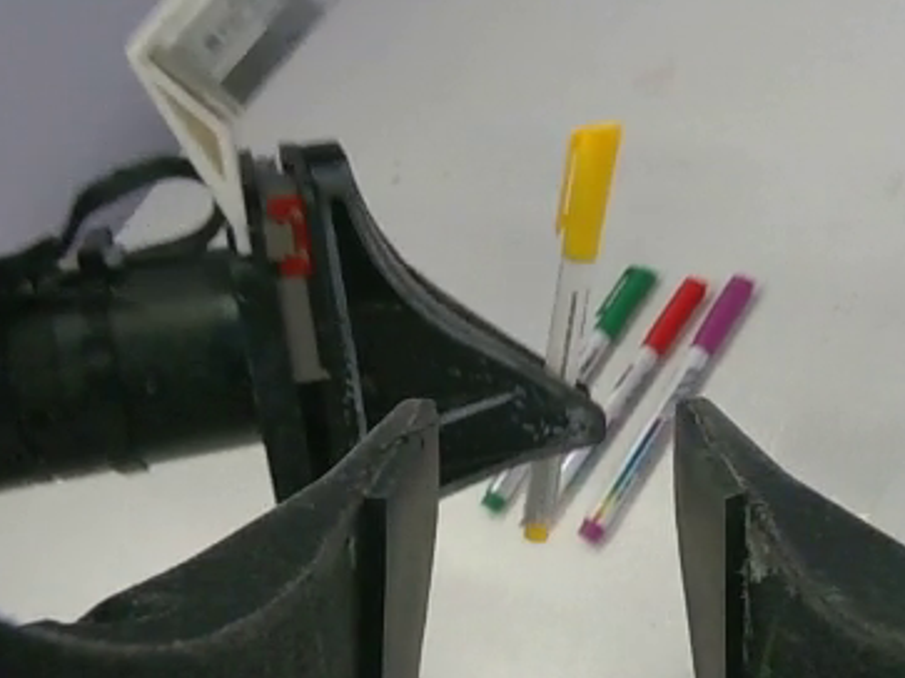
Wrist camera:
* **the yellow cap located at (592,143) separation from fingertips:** 141 mm
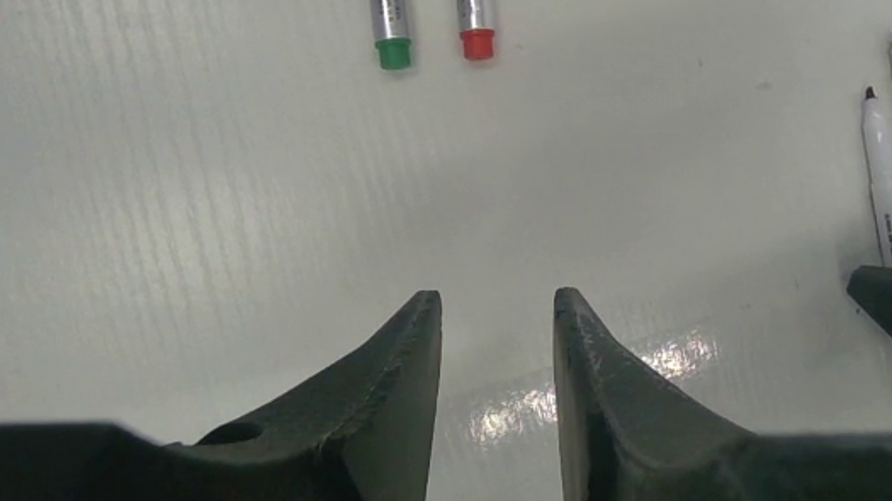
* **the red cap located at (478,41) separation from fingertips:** 83 mm
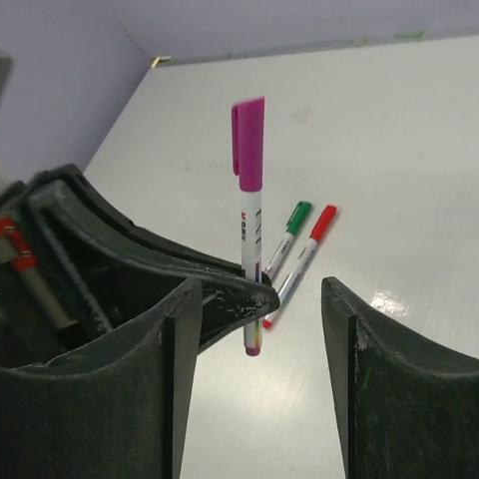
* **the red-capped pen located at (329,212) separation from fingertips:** 267 mm
